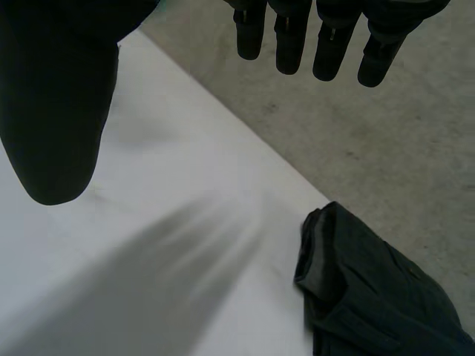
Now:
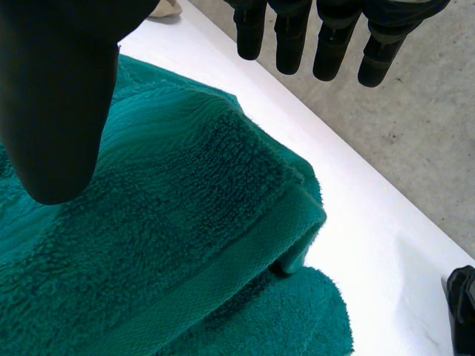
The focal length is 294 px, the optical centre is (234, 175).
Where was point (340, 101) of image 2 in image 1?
[225, 74]
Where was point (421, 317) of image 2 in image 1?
[270, 254]
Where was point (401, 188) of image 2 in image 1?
[282, 153]
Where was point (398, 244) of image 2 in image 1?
[264, 197]
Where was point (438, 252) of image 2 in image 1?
[306, 204]
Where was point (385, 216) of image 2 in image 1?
[257, 175]
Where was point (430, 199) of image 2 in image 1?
[305, 162]
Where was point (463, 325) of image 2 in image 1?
[304, 256]
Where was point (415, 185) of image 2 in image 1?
[293, 150]
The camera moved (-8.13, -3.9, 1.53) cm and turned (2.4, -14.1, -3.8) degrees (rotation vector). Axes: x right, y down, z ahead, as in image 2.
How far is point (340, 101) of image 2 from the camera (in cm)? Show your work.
Same point in image 1: (225, 74)
Lens distortion: small
Corrected for the turn = (225, 74) rotated by (-2.4, 14.1, 3.8) degrees = (304, 87)
Shift in x = 304 - 340 = -36 px
Pixels from centre = 304 - 234 = 70 px
Depth = (focal length * move right - pixels from centre * move ahead) / shift = (294 * (-8.13) - 70 * 1.53) / (-36) = (-2390.22 - 107.1) / (-36) = -2497.32 / (-36) = 69.4 cm
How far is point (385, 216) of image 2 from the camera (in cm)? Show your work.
Same point in image 1: (257, 175)
Lens distortion: small
Corrected for the turn = (257, 175) rotated by (-2.4, 14.1, 3.8) degrees = (332, 192)
Shift in x = 332 - 385 = -53 px
Pixels from centre = 332 - 234 = 98 px
Depth = (focal length * move right - pixels from centre * move ahead) / shift = (294 * (-8.13) - 98 * 1.53) / (-53) = (-2390.22 - 149.94) / (-53) = -2540.16 / (-53) = 47.9 cm
